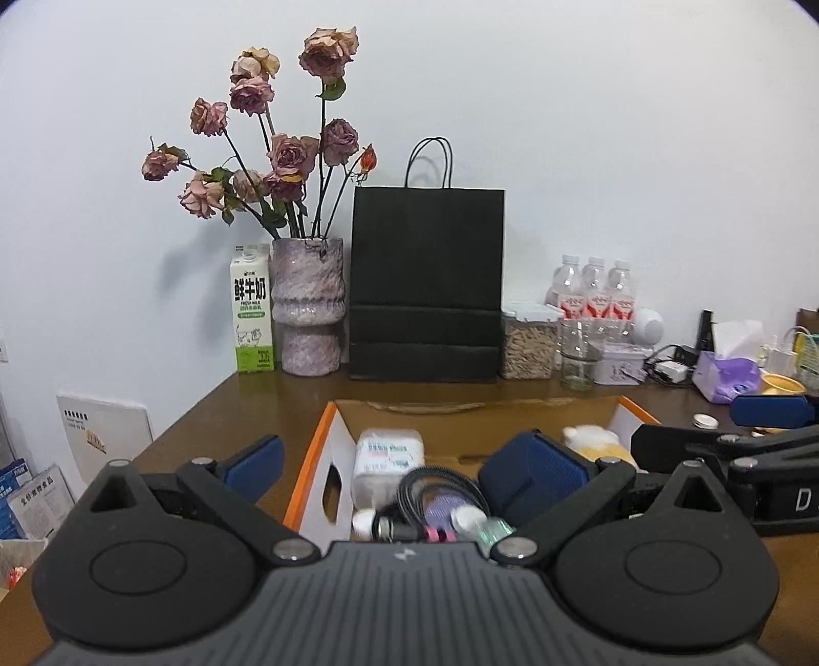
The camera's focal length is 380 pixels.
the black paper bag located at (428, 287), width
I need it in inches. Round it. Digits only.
10
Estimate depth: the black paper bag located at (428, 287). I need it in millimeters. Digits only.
620
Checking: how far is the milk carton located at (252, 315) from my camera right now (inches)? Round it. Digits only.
26
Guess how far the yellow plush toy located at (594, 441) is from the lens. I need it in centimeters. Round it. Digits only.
34
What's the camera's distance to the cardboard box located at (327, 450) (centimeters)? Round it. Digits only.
31
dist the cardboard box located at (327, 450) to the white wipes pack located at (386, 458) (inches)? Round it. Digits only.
2
